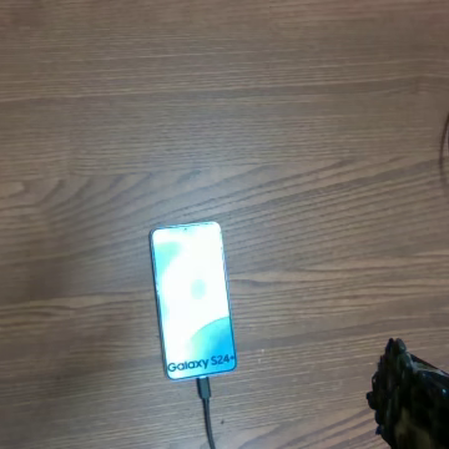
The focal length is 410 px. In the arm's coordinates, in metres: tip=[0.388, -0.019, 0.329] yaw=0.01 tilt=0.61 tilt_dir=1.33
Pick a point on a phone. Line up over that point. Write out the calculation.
Phone: at (191, 281)
Where the gripper would land: (133, 300)
Offset right in the picture ~ 0.060 m
Offset up in the picture ~ 0.020 m
Picture right, in the arm's axes = (cos(yaw), sin(yaw)) = (cos(0.01), sin(0.01)) = (1.000, 0.010)
Picture up, in the arm's axes = (-sin(yaw), cos(yaw)) = (-0.010, 1.000)
Move = offset right * picture right + offset up * picture up = 0.060 * (1.000, 0.010) + 0.020 * (-0.010, 1.000) = (0.060, 0.021) m
New position = tip + move = (0.388, -0.019) + (0.060, 0.021) = (0.448, 0.002) m
Distance to move = sqrt(0.060**2 + 0.021**2) = 0.064 m
Lined up before moving (within 0.02 m)? 0.064 >= 0.02, so no
